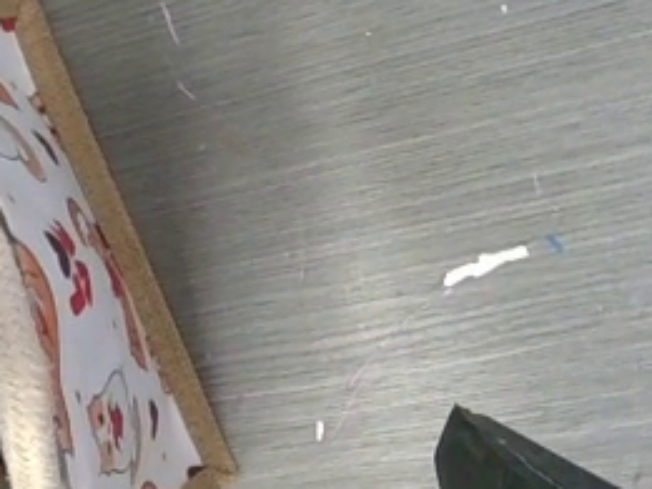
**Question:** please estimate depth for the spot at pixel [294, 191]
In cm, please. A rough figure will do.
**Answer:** around 39 centimetres

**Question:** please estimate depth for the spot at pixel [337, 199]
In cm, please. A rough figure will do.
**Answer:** around 38 centimetres

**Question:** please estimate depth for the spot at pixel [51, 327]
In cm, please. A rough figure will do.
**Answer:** around 26 centimetres

